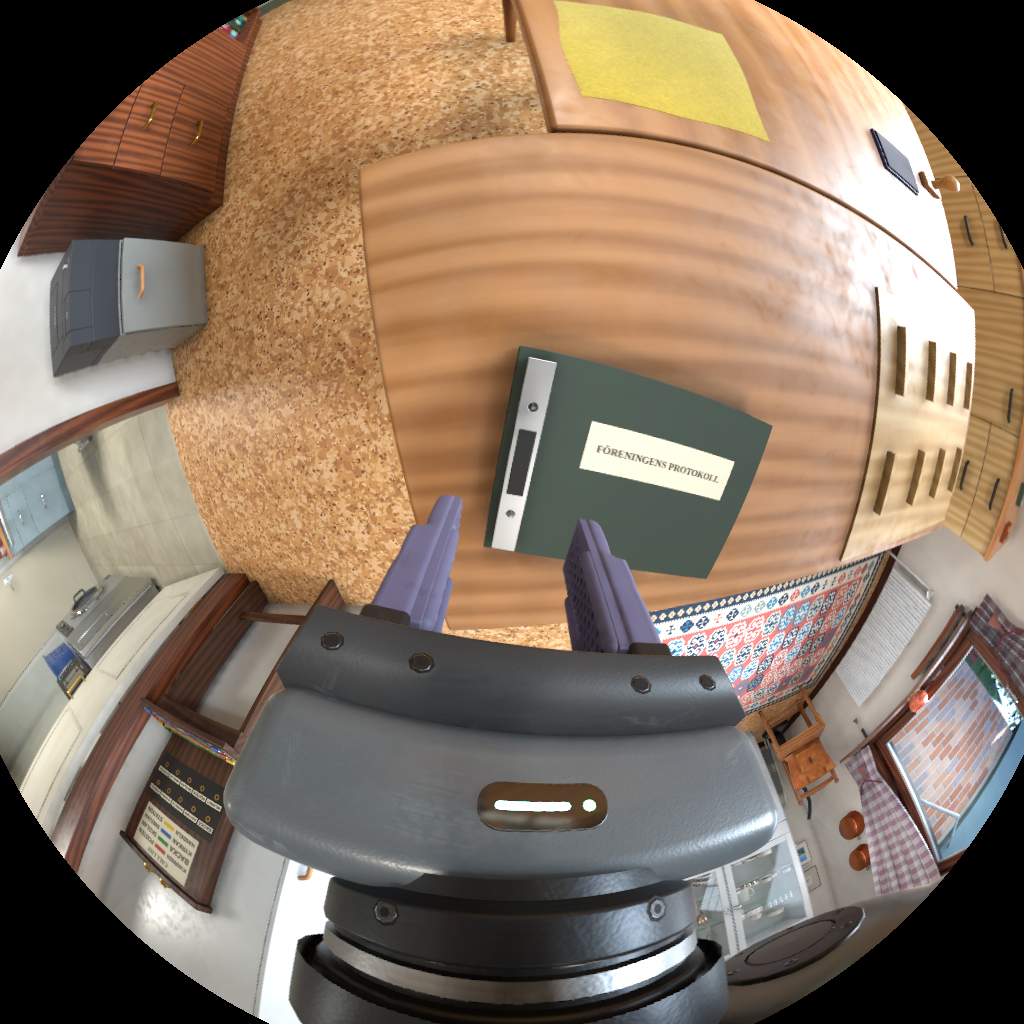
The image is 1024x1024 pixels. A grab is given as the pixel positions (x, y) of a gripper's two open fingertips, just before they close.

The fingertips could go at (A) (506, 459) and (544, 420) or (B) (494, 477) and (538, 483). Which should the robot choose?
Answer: B

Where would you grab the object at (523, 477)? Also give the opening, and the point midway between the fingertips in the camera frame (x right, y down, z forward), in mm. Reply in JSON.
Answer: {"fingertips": [[492, 454], [548, 464]], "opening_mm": 40, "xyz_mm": [6, -37, 240]}

